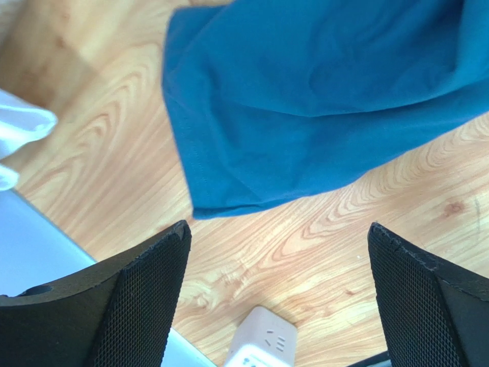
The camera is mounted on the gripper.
> The box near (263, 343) is how far from the camera? Tell me briefly.
That's 32.3cm.
> How far left or right of the fingertips is the box? Tell me briefly.
About 1.5cm left.
